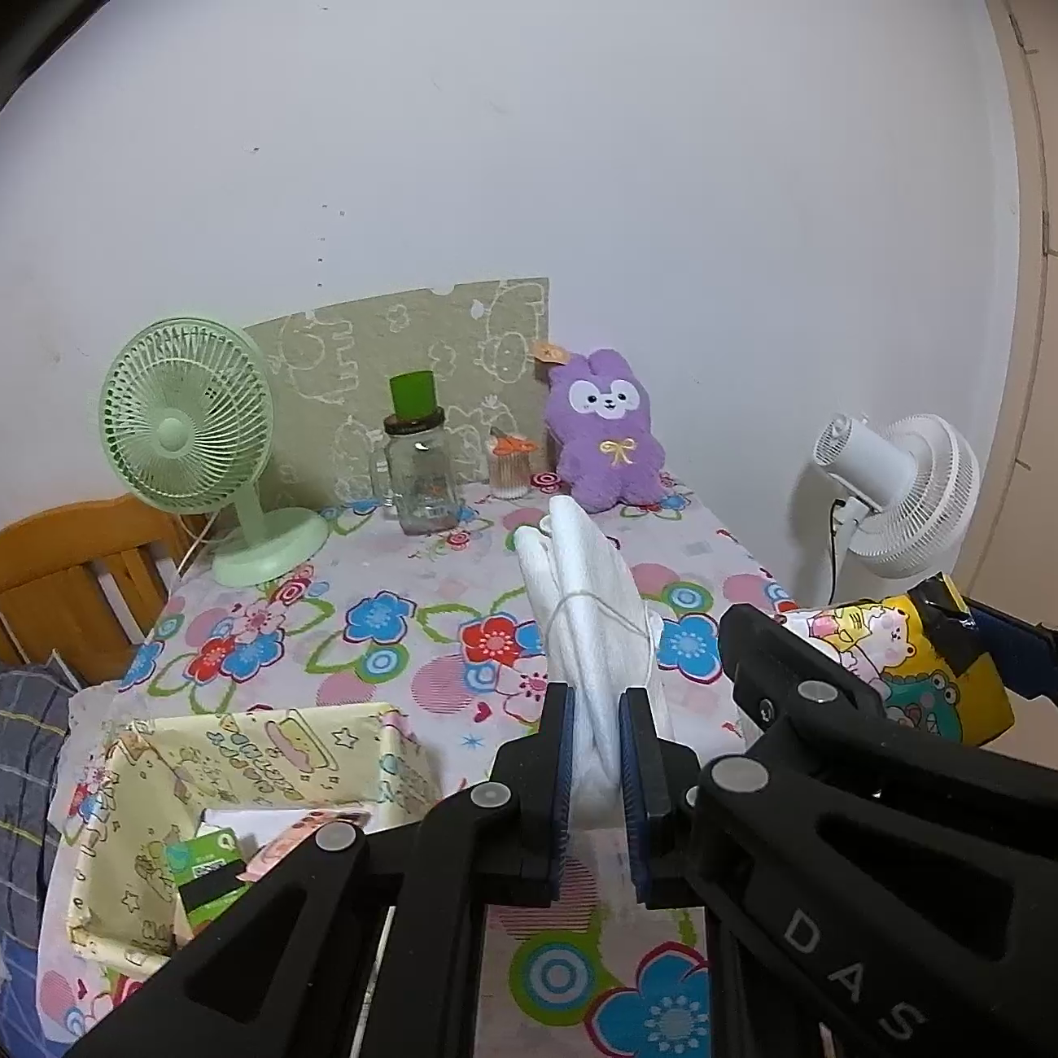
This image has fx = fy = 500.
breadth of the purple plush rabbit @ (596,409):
120 millimetres
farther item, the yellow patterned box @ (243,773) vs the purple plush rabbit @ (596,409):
the purple plush rabbit
